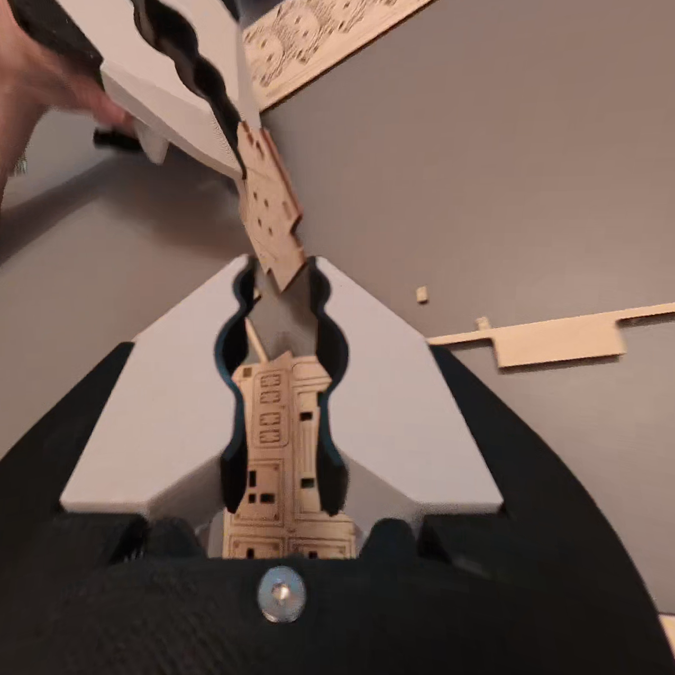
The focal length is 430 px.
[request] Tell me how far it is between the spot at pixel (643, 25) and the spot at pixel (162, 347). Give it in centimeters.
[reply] 21.8 cm
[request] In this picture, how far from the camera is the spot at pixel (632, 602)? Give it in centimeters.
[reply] 6.2 cm
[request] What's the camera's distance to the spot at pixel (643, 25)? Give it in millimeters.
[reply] 174 mm
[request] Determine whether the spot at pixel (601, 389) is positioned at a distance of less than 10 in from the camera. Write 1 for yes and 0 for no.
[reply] 1
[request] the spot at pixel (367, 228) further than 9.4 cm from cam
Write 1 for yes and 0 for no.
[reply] 1
